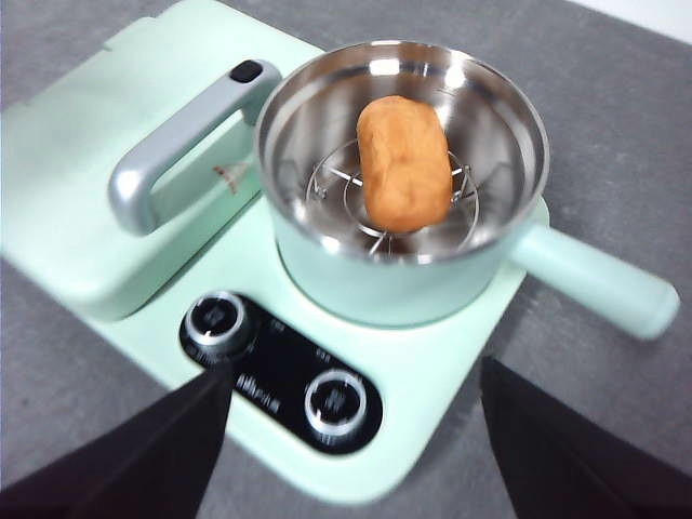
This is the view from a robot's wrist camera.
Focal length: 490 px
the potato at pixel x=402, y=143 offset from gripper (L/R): Right: 2.5cm
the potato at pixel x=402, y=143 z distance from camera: 26.3cm
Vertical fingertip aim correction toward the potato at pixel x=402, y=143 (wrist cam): Up
